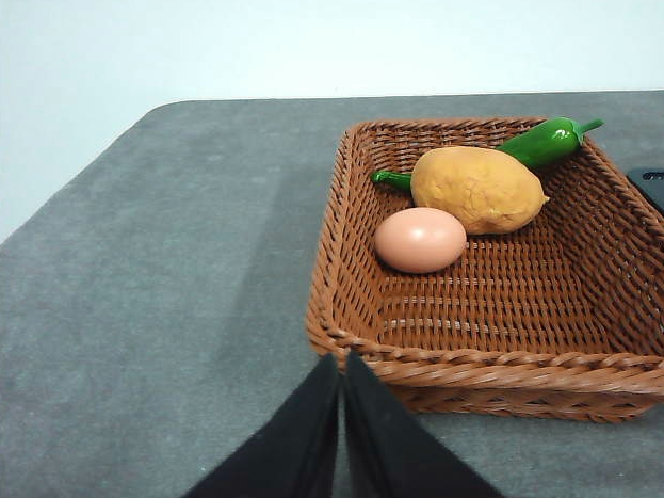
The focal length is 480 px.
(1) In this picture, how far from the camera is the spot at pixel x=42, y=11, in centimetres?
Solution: 65.5 centimetres
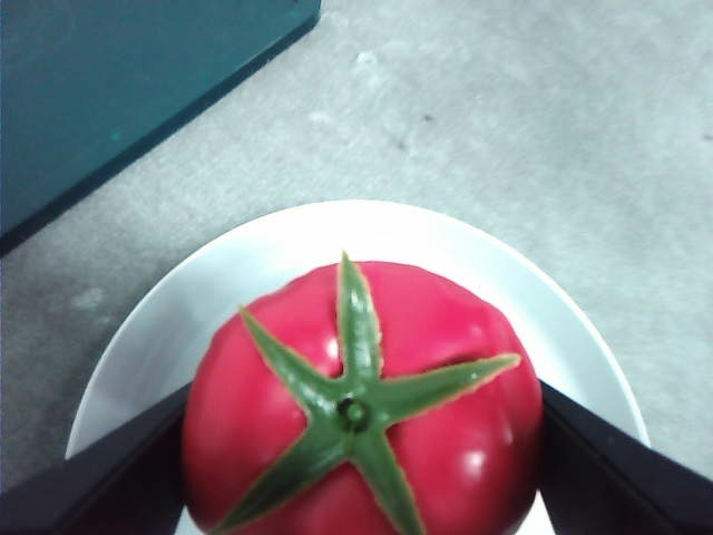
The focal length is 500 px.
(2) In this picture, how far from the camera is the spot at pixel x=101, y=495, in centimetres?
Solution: 7.9 centimetres
